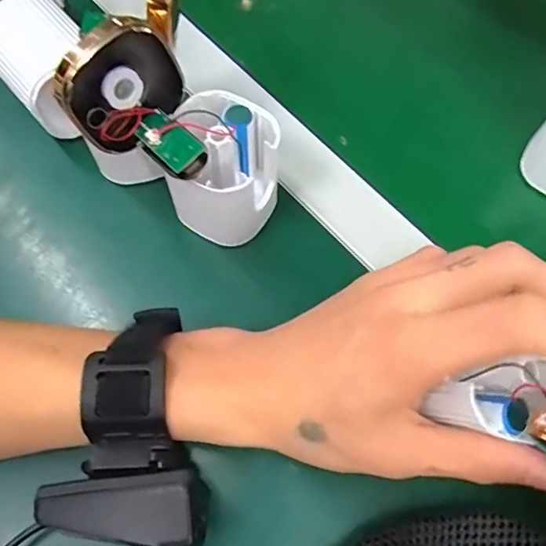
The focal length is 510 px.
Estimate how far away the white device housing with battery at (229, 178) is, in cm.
27.7
